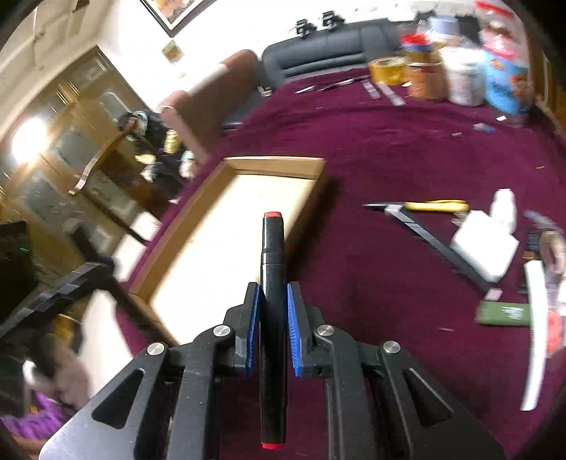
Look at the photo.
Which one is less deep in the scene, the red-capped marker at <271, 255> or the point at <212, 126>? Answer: red-capped marker at <271, 255>
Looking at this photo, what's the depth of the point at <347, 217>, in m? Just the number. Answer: 0.236
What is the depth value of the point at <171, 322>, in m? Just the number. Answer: 0.263
